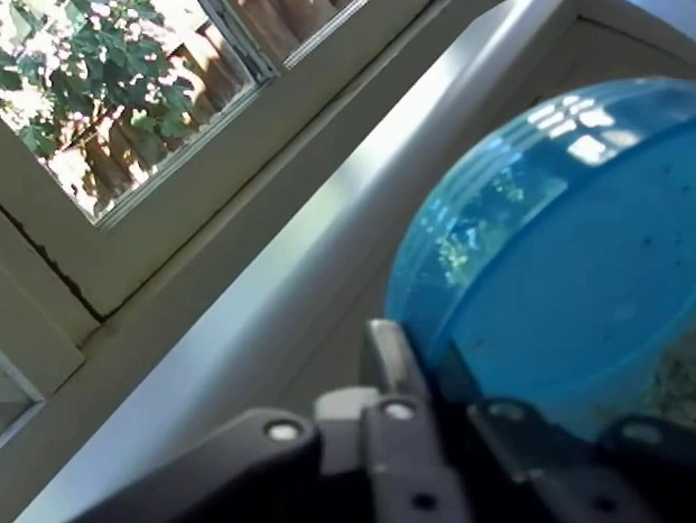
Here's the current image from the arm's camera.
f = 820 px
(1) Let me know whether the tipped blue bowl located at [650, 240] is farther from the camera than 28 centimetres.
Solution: no
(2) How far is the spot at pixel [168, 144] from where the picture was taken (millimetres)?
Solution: 664 millimetres or so.
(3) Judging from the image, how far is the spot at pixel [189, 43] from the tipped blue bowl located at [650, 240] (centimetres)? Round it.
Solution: My estimate is 56 centimetres.
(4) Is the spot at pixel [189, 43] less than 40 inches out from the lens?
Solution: yes
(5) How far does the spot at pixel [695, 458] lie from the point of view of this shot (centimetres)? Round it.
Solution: The camera is 12 centimetres from the spot at pixel [695, 458].
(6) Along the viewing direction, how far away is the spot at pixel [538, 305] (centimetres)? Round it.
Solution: Approximately 21 centimetres.
